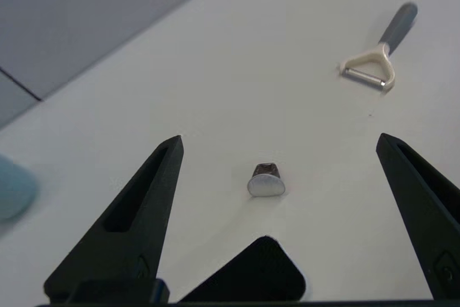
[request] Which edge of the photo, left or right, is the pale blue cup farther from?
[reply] right
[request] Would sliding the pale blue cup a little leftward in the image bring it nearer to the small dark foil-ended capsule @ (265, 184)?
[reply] no
